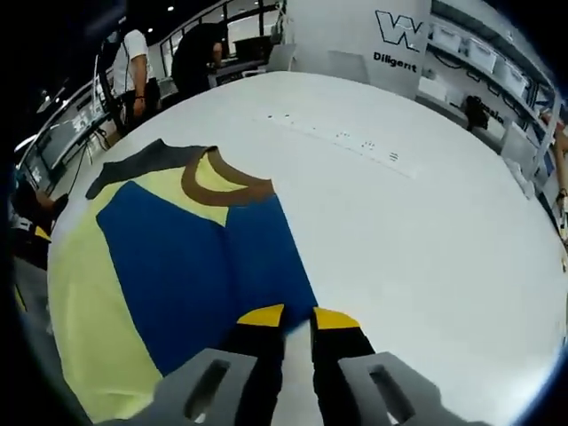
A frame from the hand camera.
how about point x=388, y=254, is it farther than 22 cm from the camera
Nope
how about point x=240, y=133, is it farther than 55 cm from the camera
Nope
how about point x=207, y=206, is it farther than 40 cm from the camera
Nope
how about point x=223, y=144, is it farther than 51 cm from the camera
Nope
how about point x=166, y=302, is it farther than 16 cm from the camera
Nope
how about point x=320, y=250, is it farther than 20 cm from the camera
Nope
